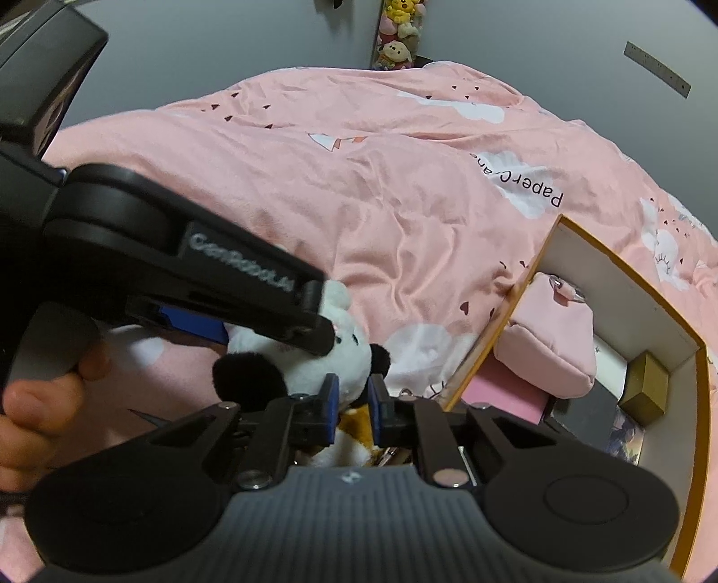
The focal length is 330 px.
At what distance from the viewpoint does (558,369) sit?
20.1 cm

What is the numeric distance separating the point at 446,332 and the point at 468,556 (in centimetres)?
20.6

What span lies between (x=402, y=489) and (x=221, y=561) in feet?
0.11

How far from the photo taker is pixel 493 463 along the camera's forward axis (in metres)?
0.06

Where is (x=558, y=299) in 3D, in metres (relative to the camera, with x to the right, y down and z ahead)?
(0.174, 0.000, 0.239)

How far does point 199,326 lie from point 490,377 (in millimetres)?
207

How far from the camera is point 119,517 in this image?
38 mm

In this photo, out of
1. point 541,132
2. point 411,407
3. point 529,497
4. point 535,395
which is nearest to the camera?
point 529,497

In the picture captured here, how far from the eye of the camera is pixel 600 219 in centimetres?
36.0

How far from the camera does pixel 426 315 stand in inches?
9.61

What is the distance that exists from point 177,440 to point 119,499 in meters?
0.03

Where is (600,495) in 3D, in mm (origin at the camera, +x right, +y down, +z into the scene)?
(47, 37, 41)

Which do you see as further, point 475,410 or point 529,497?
point 475,410

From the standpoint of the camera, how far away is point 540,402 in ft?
0.72

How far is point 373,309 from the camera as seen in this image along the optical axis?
24.0cm

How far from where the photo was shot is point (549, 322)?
0.718 feet

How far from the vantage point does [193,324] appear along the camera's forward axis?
0.18m

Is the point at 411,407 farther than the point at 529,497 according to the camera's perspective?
Yes

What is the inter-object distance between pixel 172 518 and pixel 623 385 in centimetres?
35.0

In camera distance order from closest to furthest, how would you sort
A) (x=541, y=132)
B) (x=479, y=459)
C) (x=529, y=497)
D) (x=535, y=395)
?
(x=529, y=497), (x=479, y=459), (x=535, y=395), (x=541, y=132)

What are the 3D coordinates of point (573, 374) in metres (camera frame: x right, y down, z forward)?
(0.160, 0.053, 0.195)

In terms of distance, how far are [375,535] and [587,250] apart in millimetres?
316

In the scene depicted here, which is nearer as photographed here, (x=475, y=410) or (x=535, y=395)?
(x=475, y=410)
